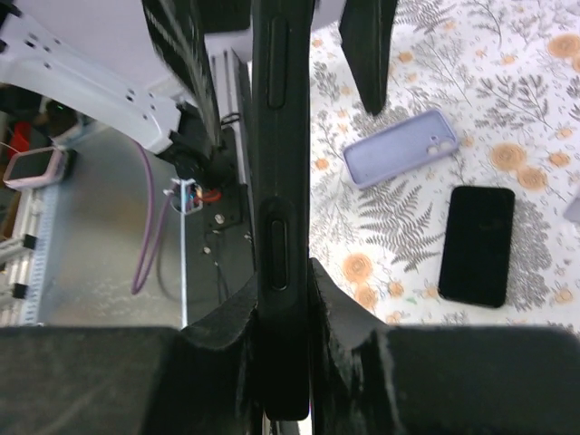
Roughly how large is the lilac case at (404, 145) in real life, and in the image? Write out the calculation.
Actual size ≈ 15.1 cm
Edges: (348, 168), (451, 127)
Apparent size = √((451 - 348)² + (168 - 127)²) = 111 px
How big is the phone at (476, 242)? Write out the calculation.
Actual size ≈ 14.4 cm
Edges: (471, 303), (482, 187)
Apparent size = √((482 - 471)² + (303 - 187)²) = 117 px
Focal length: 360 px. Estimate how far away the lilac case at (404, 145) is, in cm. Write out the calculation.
Distance from the camera = focal length · actual size / apparent size = 360 · 15.1 / 111 = 49.0 cm
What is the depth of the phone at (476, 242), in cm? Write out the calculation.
Distance from the camera = focal length · actual size / apparent size = 360 · 14.4 / 117 = 44.3 cm
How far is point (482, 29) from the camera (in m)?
0.532
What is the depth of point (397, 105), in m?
0.538
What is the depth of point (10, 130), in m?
2.254
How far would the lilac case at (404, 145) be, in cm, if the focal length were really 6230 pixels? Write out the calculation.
Distance from the camera = focal length · actual size / apparent size = 6230 · 15.1 / 111 = 847.5 cm
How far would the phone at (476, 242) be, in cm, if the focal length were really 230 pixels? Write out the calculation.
Distance from the camera = focal length · actual size / apparent size = 230 · 14.4 / 117 = 28.3 cm
